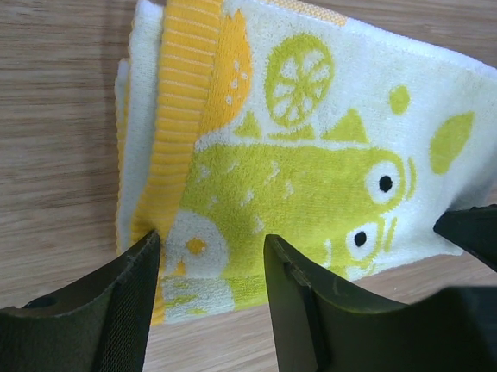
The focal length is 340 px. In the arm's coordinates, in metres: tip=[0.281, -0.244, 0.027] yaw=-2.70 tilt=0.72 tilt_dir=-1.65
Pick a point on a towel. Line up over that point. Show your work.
Towel: pixel (275, 114)
Spot straight below the gripper: (210, 238)
Gap right in the picture ≈ 0.030 m
Gap up in the picture ≈ 0.053 m
Picture right, in the arm's axes = (cos(yaw), sin(yaw)) = (cos(-2.70), sin(-2.70)) = (-0.904, -0.427)
Picture up, in the arm's axes = (-sin(yaw), cos(yaw)) = (0.427, -0.904)
Move = gap right * picture right + gap up * picture up = 0.030 * (-0.904, -0.427) + 0.053 * (0.427, -0.904) = (-0.004, -0.061) m
New position = tip + move = (0.281, -0.244) + (-0.004, -0.061) = (0.277, -0.305) m
Distance to move = sqrt((-0.004)^2 + (-0.061)^2) = 0.061 m
Lined up already (within 0.02 m)? 0.061 >= 0.02, so no
